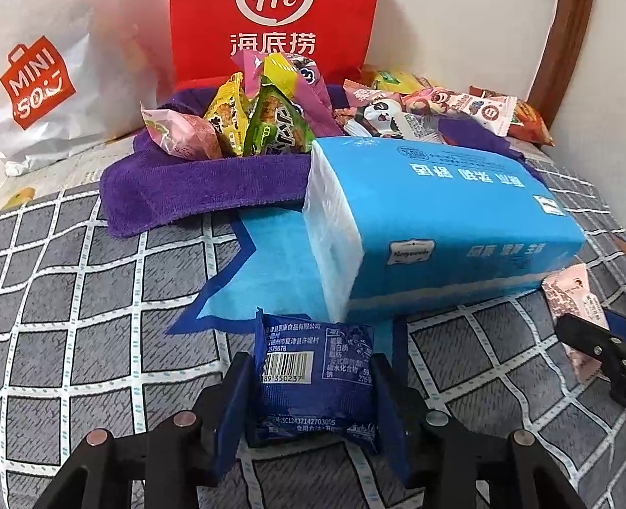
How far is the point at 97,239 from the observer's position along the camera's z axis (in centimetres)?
16.3

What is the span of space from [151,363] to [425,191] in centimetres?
14.0

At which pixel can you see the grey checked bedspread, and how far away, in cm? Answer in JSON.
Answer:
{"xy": [66, 311], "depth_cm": 12.5}

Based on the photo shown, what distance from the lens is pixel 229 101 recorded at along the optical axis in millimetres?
199

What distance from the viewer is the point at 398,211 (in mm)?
111

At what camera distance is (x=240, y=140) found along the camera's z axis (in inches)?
8.17

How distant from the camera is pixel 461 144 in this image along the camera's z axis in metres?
0.298

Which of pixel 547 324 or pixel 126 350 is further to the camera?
pixel 547 324

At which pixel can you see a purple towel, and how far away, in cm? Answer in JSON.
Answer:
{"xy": [196, 186], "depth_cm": 15.6}

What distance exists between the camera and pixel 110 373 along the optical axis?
107mm

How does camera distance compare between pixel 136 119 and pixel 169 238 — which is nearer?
pixel 169 238

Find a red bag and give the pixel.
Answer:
(276, 3)

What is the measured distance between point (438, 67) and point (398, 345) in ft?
1.691

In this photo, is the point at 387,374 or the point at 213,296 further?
the point at 213,296

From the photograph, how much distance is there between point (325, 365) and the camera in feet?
0.337

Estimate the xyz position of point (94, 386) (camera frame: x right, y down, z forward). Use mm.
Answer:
(-98, 57, 101)

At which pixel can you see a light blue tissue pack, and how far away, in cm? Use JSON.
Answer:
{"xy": [439, 231], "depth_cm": 10.8}

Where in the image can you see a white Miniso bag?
(42, 68)

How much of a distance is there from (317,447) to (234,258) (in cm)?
10.5

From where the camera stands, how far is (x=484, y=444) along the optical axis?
6.2cm

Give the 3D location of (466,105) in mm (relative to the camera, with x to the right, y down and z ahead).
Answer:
(123, -123, 204)

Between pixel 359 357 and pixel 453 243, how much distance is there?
0.056 metres

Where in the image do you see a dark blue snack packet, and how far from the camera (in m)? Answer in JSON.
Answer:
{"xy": [313, 375], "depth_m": 0.100}
